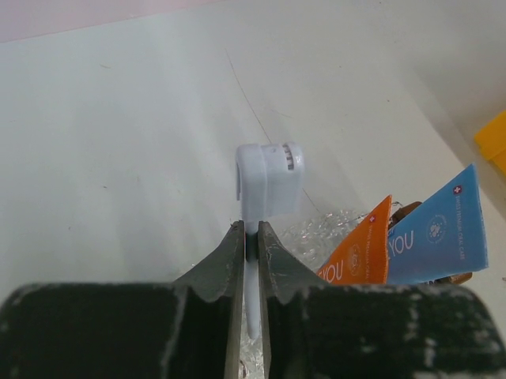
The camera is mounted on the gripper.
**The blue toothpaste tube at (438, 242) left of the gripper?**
no

